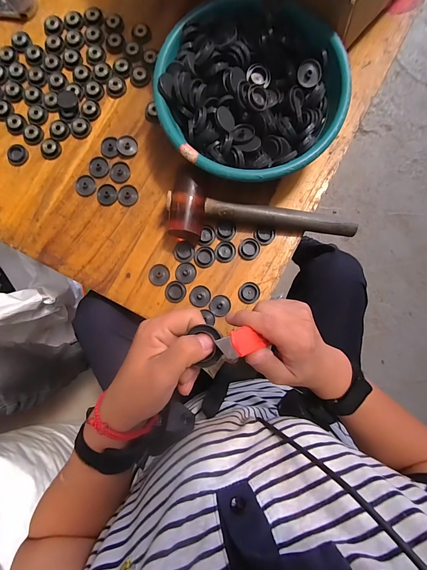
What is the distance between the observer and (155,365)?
0.207 m

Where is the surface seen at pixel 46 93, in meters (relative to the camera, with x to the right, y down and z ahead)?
(-0.280, -0.320, 0.523)

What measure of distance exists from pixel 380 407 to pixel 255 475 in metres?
0.181

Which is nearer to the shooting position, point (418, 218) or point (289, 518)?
point (289, 518)

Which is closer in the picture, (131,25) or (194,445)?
(194,445)

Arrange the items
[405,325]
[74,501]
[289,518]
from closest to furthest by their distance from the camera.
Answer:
[289,518] < [74,501] < [405,325]

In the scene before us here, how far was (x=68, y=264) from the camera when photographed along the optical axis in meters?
0.488

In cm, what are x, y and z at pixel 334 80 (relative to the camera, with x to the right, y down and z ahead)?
(17.4, -29.1, 43.3)

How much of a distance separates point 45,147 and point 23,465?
0.591m

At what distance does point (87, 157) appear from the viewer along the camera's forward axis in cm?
51.2

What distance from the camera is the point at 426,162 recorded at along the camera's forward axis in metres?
1.086

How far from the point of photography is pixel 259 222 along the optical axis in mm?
461

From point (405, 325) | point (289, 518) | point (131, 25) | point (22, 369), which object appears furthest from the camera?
point (405, 325)

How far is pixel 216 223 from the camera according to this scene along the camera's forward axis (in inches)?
18.82

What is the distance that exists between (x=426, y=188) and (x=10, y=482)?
143.4 cm

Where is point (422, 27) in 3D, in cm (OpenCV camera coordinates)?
(79.0, -96.1, 114.6)

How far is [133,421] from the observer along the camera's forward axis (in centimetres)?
22.3

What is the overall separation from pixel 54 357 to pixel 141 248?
0.286m

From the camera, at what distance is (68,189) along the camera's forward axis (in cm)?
50.5

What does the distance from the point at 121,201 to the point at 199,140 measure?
0.522 ft

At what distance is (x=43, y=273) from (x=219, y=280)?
43.6cm

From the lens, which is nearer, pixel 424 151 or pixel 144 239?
pixel 144 239

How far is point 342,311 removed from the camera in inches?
19.07
